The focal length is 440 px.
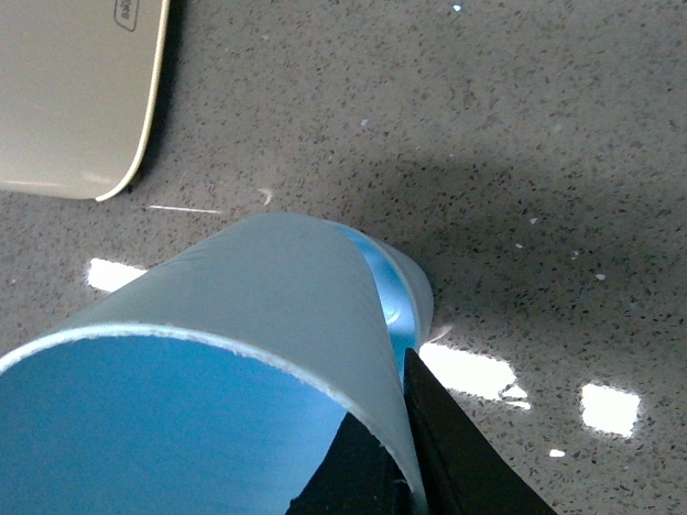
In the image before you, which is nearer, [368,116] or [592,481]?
[592,481]

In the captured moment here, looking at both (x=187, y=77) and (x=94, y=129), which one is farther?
(x=187, y=77)

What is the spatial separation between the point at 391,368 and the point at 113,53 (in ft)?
0.817

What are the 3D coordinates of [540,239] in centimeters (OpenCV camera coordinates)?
(9.0, -0.8, 20.0)

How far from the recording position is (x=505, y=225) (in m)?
0.206

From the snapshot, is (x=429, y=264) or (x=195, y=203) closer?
(x=429, y=264)

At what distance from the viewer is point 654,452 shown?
182 millimetres

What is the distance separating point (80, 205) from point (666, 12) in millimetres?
364

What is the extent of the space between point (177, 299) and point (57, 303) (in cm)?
33.0

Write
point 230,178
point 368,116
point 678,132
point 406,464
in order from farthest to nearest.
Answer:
1. point 230,178
2. point 368,116
3. point 678,132
4. point 406,464

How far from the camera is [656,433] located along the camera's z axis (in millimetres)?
182

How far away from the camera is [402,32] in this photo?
0.227 meters

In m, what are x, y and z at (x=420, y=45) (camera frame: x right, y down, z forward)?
(0.039, -0.108, 0.223)

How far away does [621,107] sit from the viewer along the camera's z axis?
7.40 inches

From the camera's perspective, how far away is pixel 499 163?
20.7 centimetres

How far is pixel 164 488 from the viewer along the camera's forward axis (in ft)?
0.344

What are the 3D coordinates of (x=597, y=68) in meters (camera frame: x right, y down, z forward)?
(0.112, -0.084, 0.192)

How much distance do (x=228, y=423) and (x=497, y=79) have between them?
18.9 centimetres

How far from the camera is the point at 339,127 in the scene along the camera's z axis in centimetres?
24.0

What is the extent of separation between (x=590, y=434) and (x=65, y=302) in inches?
13.80

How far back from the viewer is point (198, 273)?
7.7 cm

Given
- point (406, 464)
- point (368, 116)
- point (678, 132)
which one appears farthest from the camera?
point (368, 116)

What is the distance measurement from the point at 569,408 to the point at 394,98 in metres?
0.172
